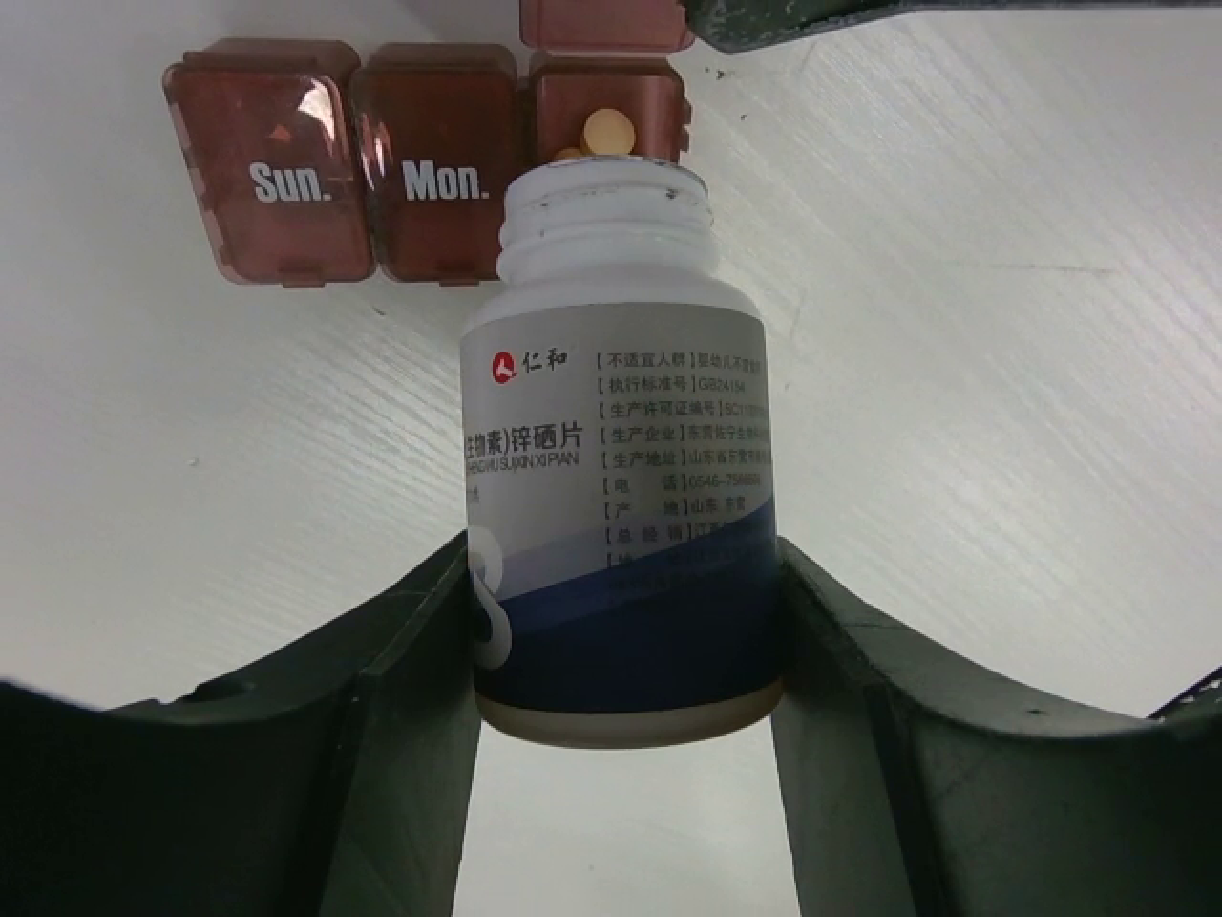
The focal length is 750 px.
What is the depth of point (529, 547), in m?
0.10
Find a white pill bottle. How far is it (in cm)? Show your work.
Pixel: (617, 438)
Edges: (603, 160), (633, 746)
Size in pixels = √((633 - 603)² + (746 - 160)²) = 587 px
Physical size ≈ 8.2 cm
Distance = focal length × physical size / size in pixels = 750 × 8.2 / 587 = 10.5 cm
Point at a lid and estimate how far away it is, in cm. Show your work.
Pixel: (256, 106)
Edges: (189, 169), (351, 157)
Size in pixels = √((351 - 189)² + (169 - 157)²) = 162 px
Physical size ≈ 2.7 cm
Distance = focal length × physical size / size in pixels = 750 × 2.7 / 162 = 12.5 cm
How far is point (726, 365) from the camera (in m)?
0.11
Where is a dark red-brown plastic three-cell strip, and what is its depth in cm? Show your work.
Pixel: (316, 151)
Edges: (193, 182), (688, 116)
Size in pixels = √((688 - 193)² + (182 - 116)²) = 499 px
Physical size ≈ 8.7 cm
Distance = focal length × physical size / size in pixels = 750 × 8.7 / 499 = 13.1 cm
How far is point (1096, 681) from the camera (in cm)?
25.8
